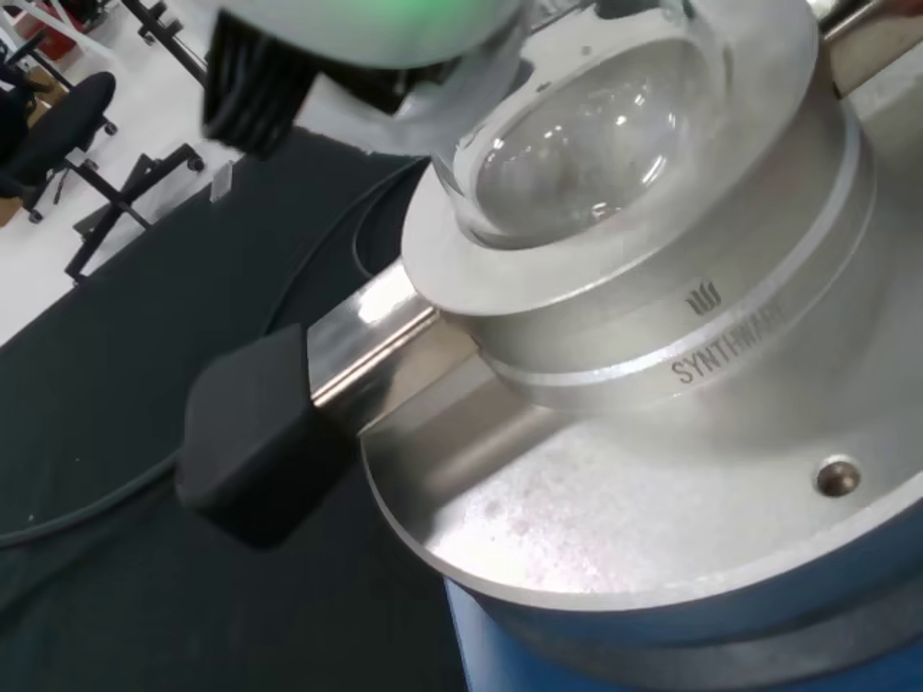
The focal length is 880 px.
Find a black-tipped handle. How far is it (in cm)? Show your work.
Location: (264, 457)
Edge pixels: (176, 485), (324, 415)
Apparent size = √((324 − 176)² + (485 − 415)²) = 164 px
Physical size ≈ 3.2 cm
Distance from the camera = focal length × physical size / apparent size = 880 × 3.2 / 164 = 17.2 cm
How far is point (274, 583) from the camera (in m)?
0.34
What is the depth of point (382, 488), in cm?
17.1
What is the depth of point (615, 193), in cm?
13.9
